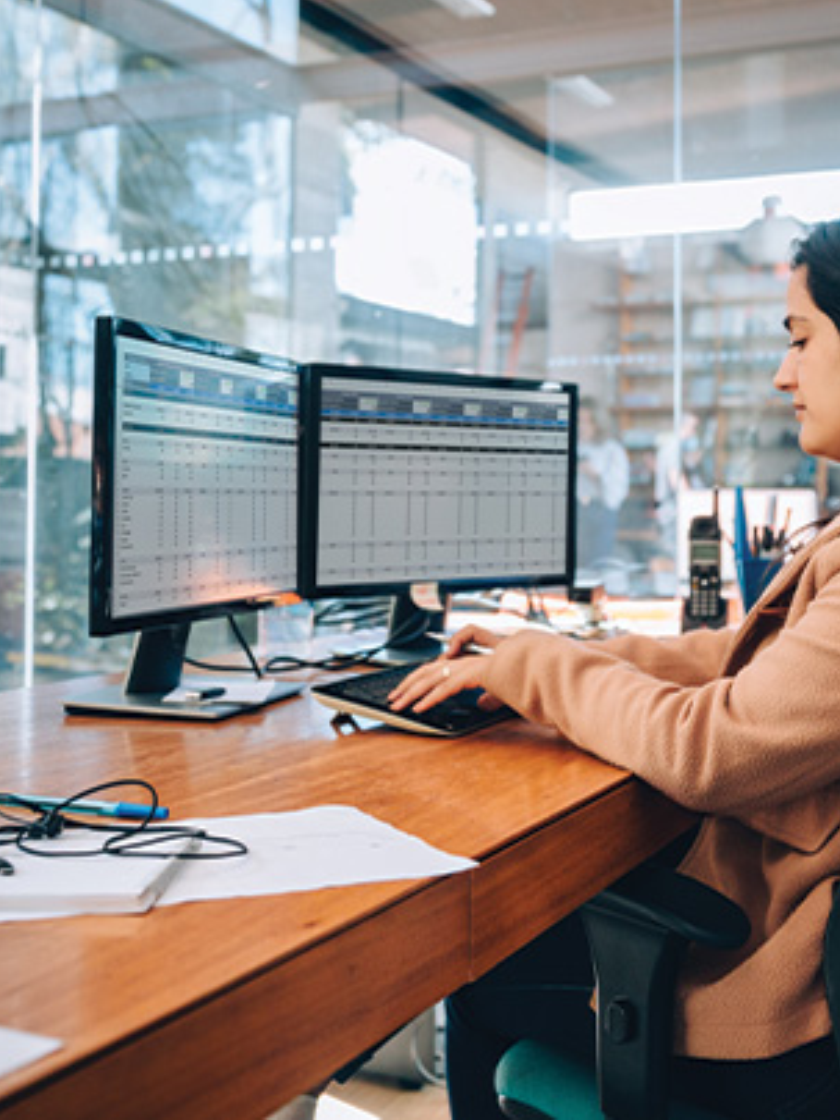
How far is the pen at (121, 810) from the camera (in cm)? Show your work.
Edge pixels: (62, 804), (170, 815)
Actual size parallel to the image plane ≈ 8.2 cm
Size in pixels = √((170 - 62)² + (815 - 804)²) = 109 px
Focal length ≈ 1360 px
Depth = focal length × actual size / size in pixels = 1360 × 8.2 / 109 = 102.3 cm
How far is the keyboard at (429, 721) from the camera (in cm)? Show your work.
Edge pixels: (311, 688), (512, 715)
Actual size parallel to the image plane ≈ 22.8 cm
Size in pixels = √((512 - 311)² + (715 - 688)²) = 203 px
Depth = focal length × actual size / size in pixels = 1360 × 22.8 / 203 = 152.7 cm
